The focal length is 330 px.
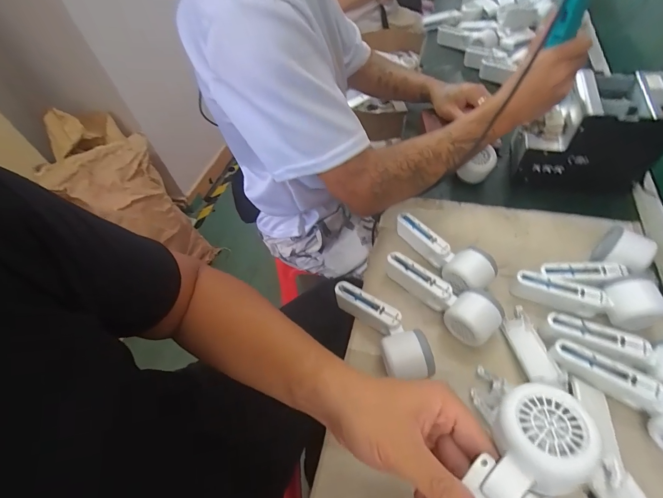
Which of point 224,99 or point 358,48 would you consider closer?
point 224,99

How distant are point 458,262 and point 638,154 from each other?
375mm

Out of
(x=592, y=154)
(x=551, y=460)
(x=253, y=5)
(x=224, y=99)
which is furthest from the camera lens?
(x=592, y=154)

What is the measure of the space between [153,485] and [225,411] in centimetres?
10.2

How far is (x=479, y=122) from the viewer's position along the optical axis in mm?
488

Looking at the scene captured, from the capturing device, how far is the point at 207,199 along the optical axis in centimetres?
167.3

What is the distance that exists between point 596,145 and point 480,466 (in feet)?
1.912

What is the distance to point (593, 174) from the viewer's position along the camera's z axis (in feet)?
1.867

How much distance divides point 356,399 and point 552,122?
0.548m

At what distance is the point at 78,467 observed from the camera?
0.363 m

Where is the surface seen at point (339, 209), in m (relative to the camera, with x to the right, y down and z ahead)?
(0.017, -0.089, 0.733)

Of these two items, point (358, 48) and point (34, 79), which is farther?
point (34, 79)

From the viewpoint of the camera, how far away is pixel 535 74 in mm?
470

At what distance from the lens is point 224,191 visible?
5.608 ft

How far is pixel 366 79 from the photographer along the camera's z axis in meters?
0.746

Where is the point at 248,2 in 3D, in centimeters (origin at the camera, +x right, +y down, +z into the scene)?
(-9.4, -27.7, 36.8)

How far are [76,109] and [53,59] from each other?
0.197m

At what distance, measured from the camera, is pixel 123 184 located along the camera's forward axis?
104.3cm

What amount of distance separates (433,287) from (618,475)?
0.255 metres

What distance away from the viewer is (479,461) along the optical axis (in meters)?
0.214

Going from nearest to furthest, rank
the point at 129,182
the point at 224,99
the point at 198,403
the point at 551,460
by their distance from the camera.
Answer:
1. the point at 551,460
2. the point at 198,403
3. the point at 224,99
4. the point at 129,182

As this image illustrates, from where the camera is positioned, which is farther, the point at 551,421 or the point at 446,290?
the point at 446,290

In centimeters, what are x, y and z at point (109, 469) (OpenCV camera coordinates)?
(-25.2, 25.0, 37.1)
